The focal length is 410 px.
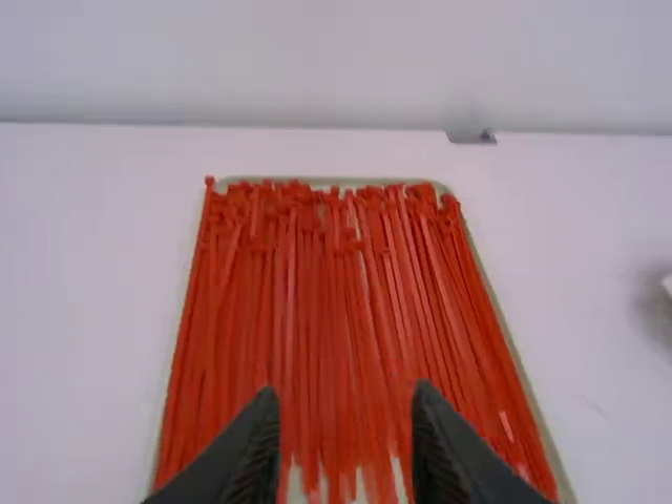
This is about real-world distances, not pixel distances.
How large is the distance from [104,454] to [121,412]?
2.7 cm

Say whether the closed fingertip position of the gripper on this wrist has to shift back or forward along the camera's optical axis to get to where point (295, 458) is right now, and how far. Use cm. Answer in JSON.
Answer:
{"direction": "forward", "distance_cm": 16.8}

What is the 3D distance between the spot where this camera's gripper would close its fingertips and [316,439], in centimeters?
19.7

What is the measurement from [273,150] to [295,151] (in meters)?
0.03

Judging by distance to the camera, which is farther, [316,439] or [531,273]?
[531,273]

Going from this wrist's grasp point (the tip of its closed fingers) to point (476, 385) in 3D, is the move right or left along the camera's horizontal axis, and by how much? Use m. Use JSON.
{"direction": "right", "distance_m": 0.097}

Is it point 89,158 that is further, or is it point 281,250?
point 89,158

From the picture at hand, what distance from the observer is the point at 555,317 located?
1.185 feet

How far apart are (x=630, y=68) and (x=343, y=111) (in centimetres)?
38.7

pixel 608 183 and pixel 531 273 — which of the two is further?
pixel 608 183

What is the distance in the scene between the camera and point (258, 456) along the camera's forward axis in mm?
72

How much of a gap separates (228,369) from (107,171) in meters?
0.28

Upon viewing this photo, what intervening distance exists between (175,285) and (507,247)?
0.32 m

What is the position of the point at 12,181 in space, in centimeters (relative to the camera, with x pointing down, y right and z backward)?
(-7.6, -33.8, -41.2)

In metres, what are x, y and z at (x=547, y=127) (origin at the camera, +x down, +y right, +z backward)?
(-0.188, 0.296, -0.594)

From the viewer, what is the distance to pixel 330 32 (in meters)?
0.47

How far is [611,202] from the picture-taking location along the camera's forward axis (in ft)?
1.58

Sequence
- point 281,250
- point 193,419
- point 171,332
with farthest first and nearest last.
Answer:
point 281,250 → point 171,332 → point 193,419

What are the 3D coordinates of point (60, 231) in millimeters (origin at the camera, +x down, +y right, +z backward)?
(-23, -262, -373)

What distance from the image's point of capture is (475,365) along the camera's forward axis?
31.4 centimetres

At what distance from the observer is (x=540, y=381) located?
31.9cm

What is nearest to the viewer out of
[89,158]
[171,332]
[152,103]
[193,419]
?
[193,419]

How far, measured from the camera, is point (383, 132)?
1.771 ft

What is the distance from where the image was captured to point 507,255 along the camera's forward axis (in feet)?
1.33

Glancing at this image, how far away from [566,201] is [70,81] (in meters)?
0.59

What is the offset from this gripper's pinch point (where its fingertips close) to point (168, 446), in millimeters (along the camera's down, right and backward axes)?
(86, -112, -161)

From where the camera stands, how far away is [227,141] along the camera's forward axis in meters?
0.49
